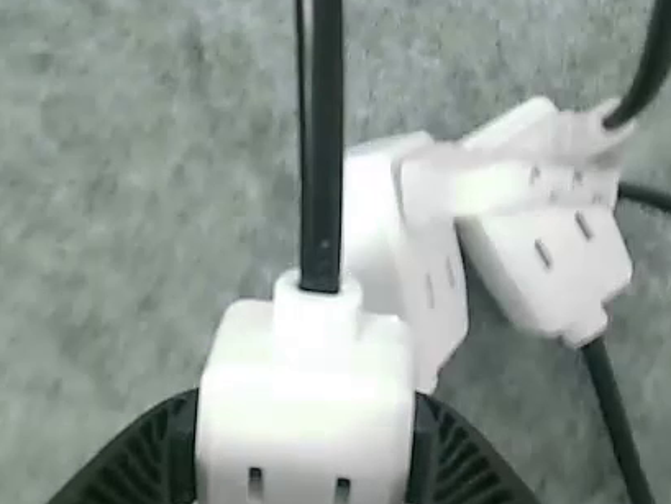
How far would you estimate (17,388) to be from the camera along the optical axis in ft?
0.534

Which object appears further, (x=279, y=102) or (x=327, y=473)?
(x=279, y=102)

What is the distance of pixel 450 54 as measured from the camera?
0.609ft

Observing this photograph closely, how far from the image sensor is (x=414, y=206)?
14.2 cm

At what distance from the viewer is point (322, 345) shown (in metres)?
0.116

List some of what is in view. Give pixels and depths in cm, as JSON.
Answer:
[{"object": "white outlet socket", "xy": [301, 411], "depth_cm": 11.2}]

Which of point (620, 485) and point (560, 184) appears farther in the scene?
point (620, 485)

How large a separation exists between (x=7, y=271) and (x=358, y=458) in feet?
0.315

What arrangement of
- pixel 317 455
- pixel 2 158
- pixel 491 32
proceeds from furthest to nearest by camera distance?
1. pixel 491 32
2. pixel 2 158
3. pixel 317 455

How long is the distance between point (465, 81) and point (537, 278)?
0.055 m

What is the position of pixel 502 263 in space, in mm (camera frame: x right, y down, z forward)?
(36, 2, 159)

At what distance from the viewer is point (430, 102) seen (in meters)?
0.184

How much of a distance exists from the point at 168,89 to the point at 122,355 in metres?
0.061

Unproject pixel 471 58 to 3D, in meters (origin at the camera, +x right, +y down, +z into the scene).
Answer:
(0.034, -0.048, 0.187)

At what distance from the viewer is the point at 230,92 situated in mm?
174

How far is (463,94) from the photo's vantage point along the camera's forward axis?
0.611 feet

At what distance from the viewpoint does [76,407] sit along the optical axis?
6.49 inches

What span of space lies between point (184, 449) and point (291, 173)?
3.25 inches
